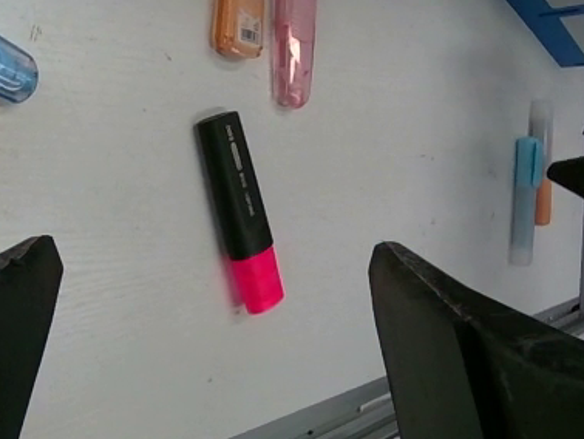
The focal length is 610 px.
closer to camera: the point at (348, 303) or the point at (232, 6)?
point at (232, 6)
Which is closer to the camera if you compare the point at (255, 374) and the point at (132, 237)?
point at (132, 237)
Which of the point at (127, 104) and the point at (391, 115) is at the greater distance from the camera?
point at (391, 115)
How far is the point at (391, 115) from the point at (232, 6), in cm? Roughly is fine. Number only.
16
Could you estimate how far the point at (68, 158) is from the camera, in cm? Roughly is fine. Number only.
25
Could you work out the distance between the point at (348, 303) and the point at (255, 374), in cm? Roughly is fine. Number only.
9
